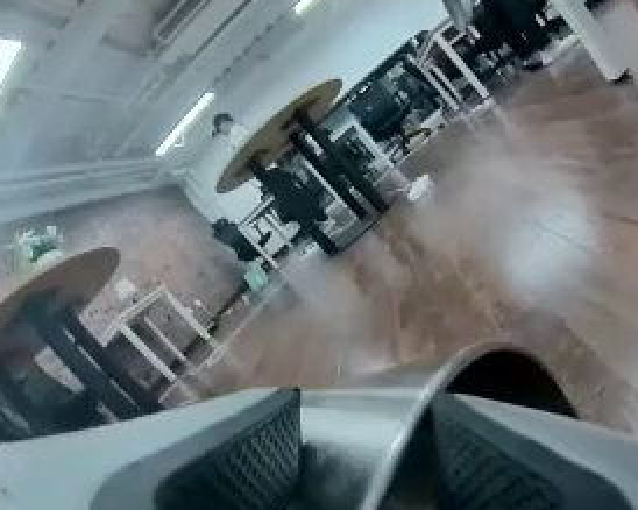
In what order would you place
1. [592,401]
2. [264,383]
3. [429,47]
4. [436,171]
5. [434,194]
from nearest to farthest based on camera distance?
1. [592,401]
2. [264,383]
3. [434,194]
4. [436,171]
5. [429,47]

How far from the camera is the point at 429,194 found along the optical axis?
1.407 metres

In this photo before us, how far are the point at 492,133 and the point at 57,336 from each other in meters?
1.935

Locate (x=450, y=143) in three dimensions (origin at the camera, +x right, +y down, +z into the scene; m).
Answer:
(0.839, -0.715, 2.069)

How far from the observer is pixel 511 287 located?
498 mm

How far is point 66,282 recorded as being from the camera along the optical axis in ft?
3.995

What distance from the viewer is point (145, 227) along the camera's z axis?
4958 millimetres

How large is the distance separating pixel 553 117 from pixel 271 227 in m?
4.931

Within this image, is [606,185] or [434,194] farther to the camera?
[434,194]

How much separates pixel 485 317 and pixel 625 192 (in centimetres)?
29.8

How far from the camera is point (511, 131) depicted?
1183 mm

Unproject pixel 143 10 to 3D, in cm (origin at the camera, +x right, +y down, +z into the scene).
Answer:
(-190.2, -245.1, 299.6)

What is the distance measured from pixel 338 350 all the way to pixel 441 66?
4.792 metres

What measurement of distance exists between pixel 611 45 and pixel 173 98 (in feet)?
17.131

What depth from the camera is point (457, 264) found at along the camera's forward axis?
2.321ft

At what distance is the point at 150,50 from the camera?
3612 millimetres

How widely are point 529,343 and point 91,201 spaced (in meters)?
5.254

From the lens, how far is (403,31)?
4.531 m

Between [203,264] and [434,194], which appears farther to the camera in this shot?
[203,264]

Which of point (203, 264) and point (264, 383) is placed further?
point (203, 264)

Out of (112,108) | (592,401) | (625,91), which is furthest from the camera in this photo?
(112,108)

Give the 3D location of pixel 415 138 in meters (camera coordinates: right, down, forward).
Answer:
(1.288, -1.569, 4.428)

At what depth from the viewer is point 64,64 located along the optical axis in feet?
8.334
